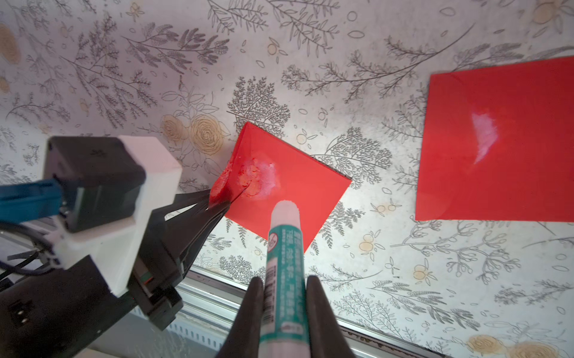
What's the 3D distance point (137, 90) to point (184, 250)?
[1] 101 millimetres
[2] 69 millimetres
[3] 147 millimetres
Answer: [3] 147 millimetres
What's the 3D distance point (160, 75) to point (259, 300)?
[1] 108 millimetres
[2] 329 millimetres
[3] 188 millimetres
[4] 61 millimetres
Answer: [3] 188 millimetres
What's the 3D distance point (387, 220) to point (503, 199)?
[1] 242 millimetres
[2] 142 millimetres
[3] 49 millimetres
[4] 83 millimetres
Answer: [4] 83 millimetres
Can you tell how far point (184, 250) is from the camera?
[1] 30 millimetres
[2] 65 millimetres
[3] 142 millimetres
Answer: [3] 142 millimetres
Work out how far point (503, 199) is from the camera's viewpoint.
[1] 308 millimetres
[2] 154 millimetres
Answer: [2] 154 millimetres
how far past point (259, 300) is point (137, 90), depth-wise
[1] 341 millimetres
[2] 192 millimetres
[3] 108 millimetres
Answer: [3] 108 millimetres
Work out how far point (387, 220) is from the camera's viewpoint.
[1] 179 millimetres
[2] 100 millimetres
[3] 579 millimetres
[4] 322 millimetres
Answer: [1] 179 millimetres
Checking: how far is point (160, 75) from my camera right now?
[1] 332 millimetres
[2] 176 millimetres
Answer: [2] 176 millimetres
